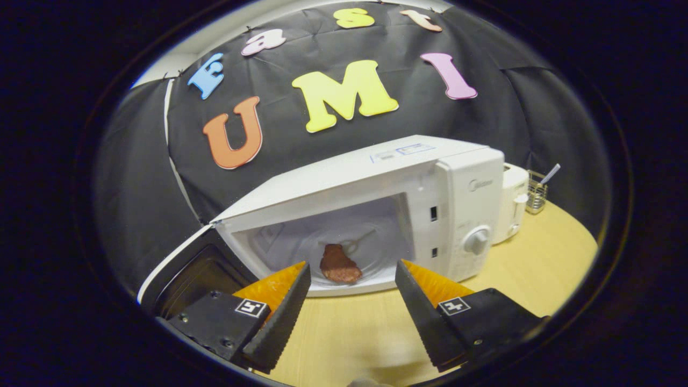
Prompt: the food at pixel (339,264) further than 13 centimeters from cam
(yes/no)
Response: yes

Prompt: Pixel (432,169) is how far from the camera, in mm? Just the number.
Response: 153

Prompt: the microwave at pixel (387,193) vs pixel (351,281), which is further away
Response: pixel (351,281)

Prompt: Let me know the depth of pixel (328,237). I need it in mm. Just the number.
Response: 396

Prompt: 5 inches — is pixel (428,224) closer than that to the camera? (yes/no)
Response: no

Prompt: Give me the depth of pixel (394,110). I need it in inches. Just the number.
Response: 21.1

